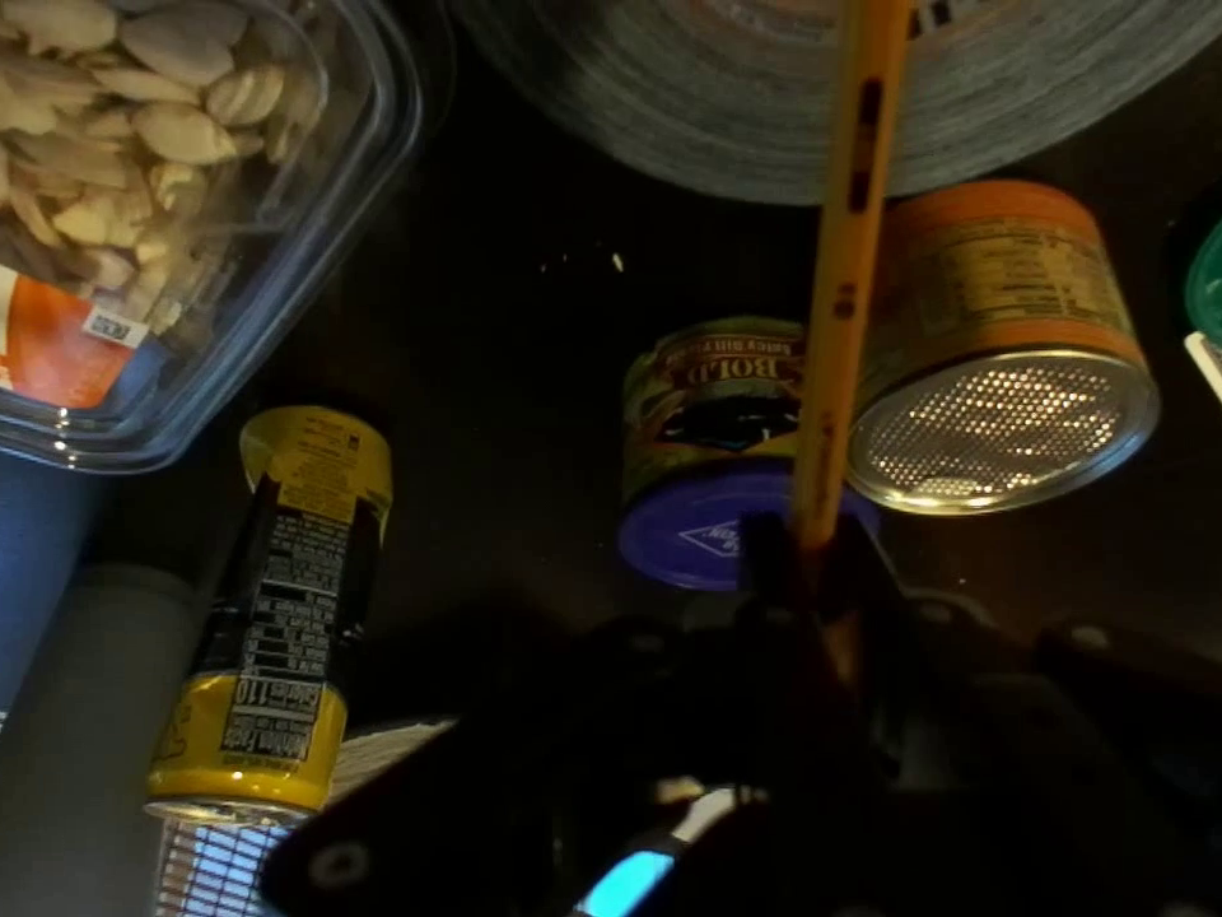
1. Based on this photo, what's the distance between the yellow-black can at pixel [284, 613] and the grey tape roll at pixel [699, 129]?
Roughly 211 millimeters in a straight line.
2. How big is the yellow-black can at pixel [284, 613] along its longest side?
It comes to about 143 millimeters.
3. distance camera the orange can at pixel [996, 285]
The camera is 237 millimeters from the orange can at pixel [996, 285].
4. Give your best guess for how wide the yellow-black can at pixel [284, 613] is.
It measures about 46 millimeters.
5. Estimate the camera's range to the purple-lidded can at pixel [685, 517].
297 millimeters, roughly.
